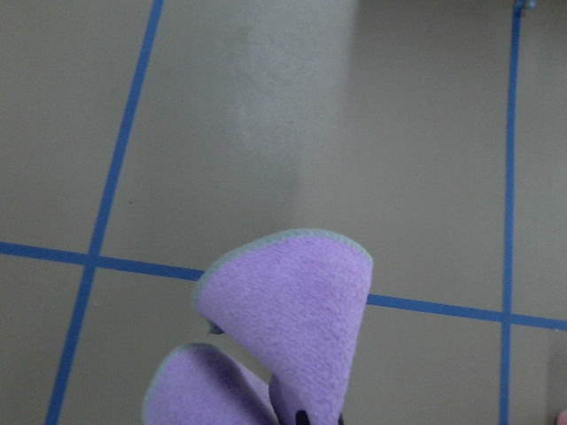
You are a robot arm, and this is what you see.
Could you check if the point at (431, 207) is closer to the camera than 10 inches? no
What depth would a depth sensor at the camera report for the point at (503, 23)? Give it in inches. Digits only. 18.8
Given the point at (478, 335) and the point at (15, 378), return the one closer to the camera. point at (15, 378)
